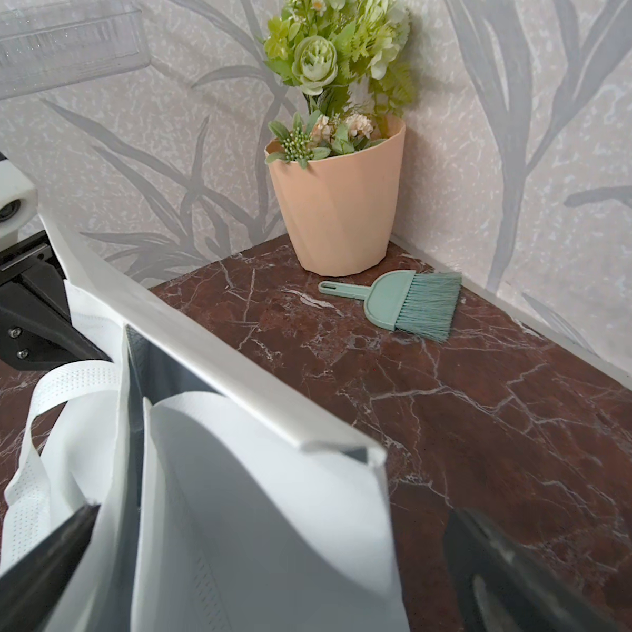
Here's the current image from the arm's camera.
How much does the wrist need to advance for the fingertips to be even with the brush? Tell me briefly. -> About 38.6cm, forward only.
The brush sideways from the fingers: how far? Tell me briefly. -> Should be 17.8cm to the right.
